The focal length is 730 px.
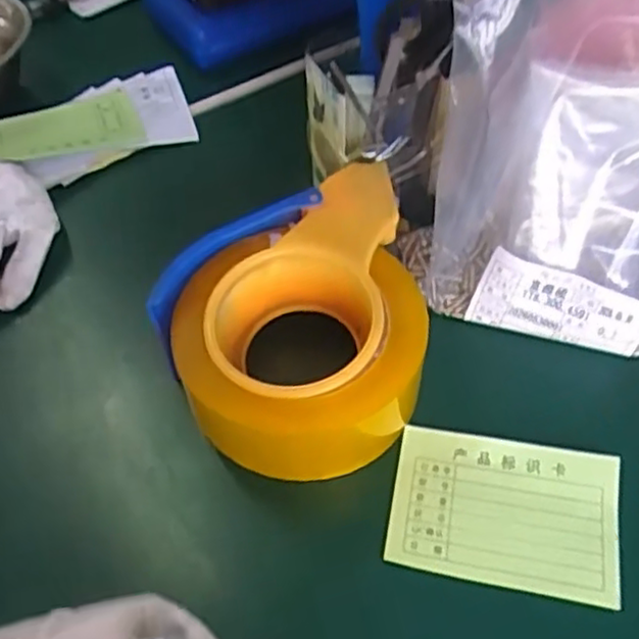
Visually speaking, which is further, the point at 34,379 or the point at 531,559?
the point at 34,379

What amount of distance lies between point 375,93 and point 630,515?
331 mm

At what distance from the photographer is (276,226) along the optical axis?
35.7 cm

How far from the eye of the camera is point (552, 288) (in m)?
0.344

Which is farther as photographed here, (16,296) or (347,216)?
(16,296)

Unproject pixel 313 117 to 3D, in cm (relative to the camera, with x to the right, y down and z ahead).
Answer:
(-0.3, -10.8, 38.9)

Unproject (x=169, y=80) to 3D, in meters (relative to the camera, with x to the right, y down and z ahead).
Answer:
(-0.102, -0.163, 0.493)

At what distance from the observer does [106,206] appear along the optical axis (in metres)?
0.460

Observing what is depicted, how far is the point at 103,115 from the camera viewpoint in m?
0.479

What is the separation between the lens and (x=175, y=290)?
1.104 feet

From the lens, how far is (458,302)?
1.234 feet

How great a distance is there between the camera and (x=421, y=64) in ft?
1.117

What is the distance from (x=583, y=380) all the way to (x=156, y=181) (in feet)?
0.991

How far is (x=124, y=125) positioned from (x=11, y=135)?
7.4 cm

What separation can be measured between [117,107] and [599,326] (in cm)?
33.0

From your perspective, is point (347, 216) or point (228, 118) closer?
point (347, 216)

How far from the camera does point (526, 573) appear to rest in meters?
0.304

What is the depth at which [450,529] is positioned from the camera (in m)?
0.318

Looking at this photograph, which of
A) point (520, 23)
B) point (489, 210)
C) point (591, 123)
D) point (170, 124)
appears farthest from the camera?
point (170, 124)

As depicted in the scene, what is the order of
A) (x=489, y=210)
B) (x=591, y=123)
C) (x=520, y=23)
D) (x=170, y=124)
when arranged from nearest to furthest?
1. (x=520, y=23)
2. (x=591, y=123)
3. (x=489, y=210)
4. (x=170, y=124)

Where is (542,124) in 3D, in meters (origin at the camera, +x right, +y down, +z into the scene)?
(0.099, -0.087, 0.326)

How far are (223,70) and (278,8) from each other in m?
0.067

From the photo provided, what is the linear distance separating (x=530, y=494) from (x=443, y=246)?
131 mm
